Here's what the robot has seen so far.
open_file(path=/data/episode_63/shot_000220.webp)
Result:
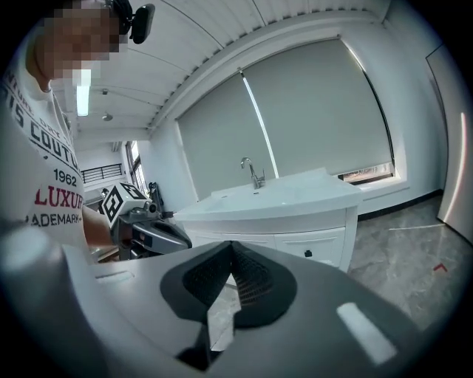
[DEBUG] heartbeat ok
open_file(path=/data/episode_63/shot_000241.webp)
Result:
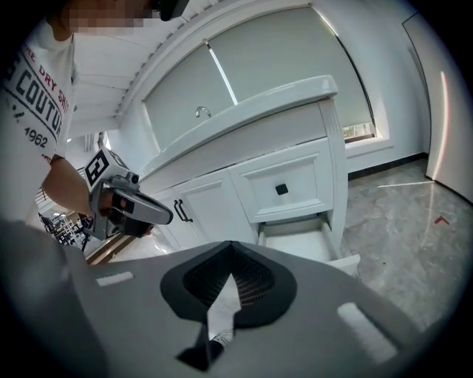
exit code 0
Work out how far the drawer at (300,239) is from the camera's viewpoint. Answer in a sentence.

The camera is separated from the drawer at (300,239) by 0.40 metres.

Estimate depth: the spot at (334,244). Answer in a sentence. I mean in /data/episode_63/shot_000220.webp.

The range from the camera to the spot at (334,244) is 0.36 metres.

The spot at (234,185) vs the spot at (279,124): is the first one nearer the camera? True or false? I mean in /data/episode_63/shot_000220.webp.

false

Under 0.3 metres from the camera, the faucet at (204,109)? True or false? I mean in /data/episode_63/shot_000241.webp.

false

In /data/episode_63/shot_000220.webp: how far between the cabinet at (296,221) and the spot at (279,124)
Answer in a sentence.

The 3D distance between the cabinet at (296,221) and the spot at (279,124) comes to 1.47 metres.

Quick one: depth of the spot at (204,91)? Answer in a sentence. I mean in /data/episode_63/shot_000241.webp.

Relative to the camera, the spot at (204,91) sits at a depth of 1.34 metres.

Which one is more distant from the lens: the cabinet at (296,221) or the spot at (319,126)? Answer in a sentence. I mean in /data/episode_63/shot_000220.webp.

Given the cabinet at (296,221) and the spot at (319,126), the farther one from the lens is the spot at (319,126).

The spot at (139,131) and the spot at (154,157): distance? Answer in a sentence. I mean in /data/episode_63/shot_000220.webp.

distance from the spot at (139,131) to the spot at (154,157) is roughly 0.92 metres

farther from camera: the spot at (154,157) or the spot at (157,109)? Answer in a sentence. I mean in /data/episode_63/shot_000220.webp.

Between the spot at (154,157) and the spot at (157,109), the object deeper in the scene is the spot at (154,157).

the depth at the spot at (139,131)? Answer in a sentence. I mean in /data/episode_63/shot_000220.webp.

Along the camera's viewing axis, the spot at (139,131) is 2.38 metres out.

